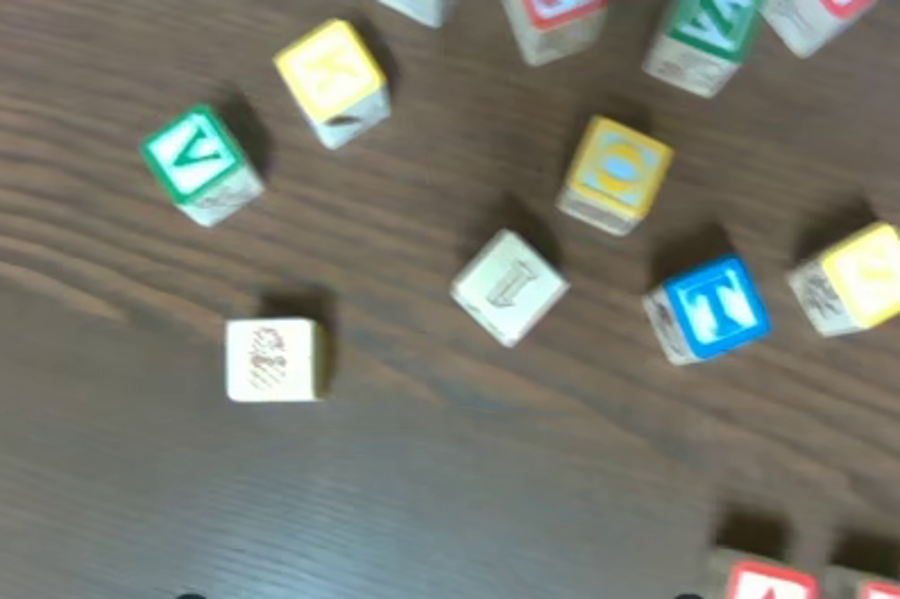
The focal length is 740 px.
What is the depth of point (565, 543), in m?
0.296
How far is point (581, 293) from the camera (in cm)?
30.0
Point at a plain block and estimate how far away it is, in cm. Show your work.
Pixel: (508, 287)
Edge pixels: (477, 321), (539, 255)
Size in the image = √((539 - 477)² + (321 - 255)²) = 91 px
True size ≈ 3.3 cm
Distance from the camera = focal length × true size / size in the image = 740 × 3.3 / 91 = 26.8 cm
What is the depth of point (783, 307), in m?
0.298
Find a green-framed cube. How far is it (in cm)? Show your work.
Pixel: (196, 159)
Edge pixels: (171, 123), (233, 212)
Size in the image = √((233 - 171)² + (212 - 123)²) = 108 px
True size ≈ 4.0 cm
Distance from the camera = focal length × true size / size in the image = 740 × 4.0 / 108 = 27.4 cm
